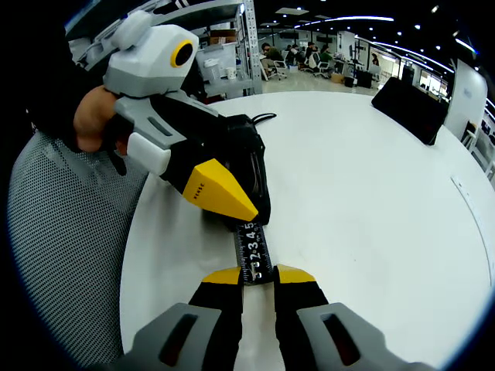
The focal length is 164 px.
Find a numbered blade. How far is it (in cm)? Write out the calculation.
Location: (252, 248)
Endpoints: (236, 257), (268, 250)
Apparent size = sqrt((268 - 236)^2 + (257 - 250)^2) = 33 px
Actual size ≈ 2.4 cm
Depth = focal length * actual size / apparent size = 164 * 2.4 / 33 = 11.9 cm
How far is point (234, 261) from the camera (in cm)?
13.3
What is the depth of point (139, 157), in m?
0.090
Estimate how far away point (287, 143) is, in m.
0.240
